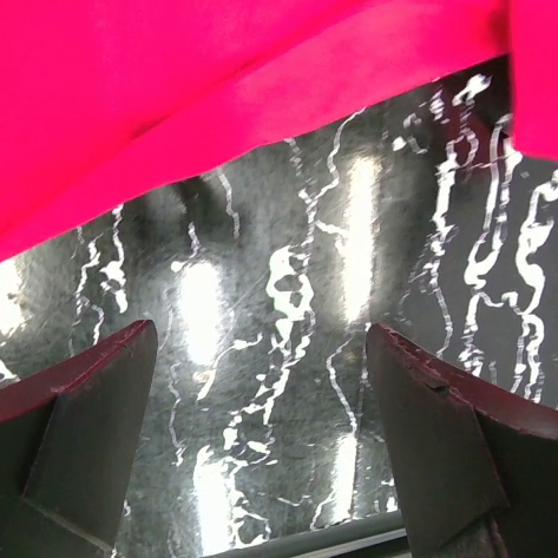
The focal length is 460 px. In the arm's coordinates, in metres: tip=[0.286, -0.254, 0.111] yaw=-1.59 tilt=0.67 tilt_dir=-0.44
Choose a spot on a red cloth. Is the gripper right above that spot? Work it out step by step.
Red cloth: pixel (44, 109)
Where the gripper would land: (204, 268)
Gap right in the picture: about -0.069 m
Gap up in the picture: about 0.076 m
Picture right, in the arm's axes = (cos(yaw), sin(yaw)) = (cos(-1.59), sin(-1.59)) = (-0.019, -1.000)
Picture up, in the arm's axes = (-sin(yaw), cos(yaw)) = (1.000, -0.019)
Move = gap right * picture right + gap up * picture up = -0.069 * (-0.019, -1.000) + 0.076 * (1.000, -0.019) = (0.077, 0.068) m
New position = tip + move = (0.286, -0.254) + (0.077, 0.068) = (0.363, -0.186) m
Distance to move = sqrt(0.077^2 + 0.068^2) = 0.103 m
Lined up (within 0.02 m)? 0.103 >= 0.02, so no
